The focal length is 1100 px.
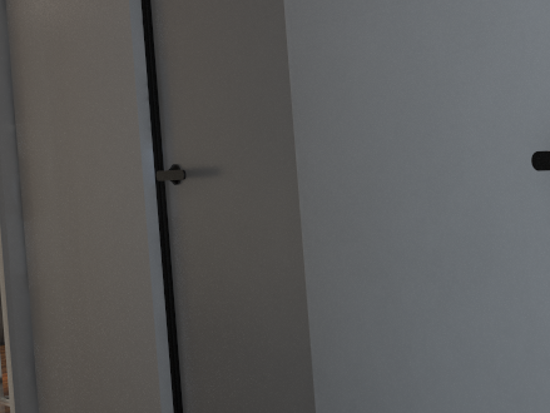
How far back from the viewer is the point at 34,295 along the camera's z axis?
162 inches

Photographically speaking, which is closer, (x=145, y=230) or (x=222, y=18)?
(x=222, y=18)

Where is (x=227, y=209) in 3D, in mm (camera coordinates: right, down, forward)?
(-124, 7, 2917)

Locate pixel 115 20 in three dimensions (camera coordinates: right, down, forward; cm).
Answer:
(-47, -55, 328)

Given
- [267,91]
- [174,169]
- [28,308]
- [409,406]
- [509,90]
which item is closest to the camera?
[509,90]

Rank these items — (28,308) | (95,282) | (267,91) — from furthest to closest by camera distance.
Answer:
(28,308) → (95,282) → (267,91)

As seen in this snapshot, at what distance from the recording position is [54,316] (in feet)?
13.0

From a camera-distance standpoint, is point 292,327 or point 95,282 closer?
point 292,327

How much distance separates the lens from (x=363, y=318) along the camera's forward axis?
2020 mm

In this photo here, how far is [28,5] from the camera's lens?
3.91 m

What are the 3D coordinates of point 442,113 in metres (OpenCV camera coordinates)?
(0.27, -0.15, 1.78)

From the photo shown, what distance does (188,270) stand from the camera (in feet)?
10.3

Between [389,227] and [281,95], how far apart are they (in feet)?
2.60

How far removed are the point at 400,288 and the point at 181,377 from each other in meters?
1.45

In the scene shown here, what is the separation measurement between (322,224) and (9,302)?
2315 mm

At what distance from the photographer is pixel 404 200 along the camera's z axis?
1.89 metres

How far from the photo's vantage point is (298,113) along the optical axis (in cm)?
214

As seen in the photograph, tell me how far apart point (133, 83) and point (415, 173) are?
1538 millimetres

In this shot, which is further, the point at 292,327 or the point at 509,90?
the point at 292,327

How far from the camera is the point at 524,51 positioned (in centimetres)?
161

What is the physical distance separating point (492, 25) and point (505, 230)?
0.32 metres

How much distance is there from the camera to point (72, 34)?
3.59m

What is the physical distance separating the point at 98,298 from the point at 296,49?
5.55 ft
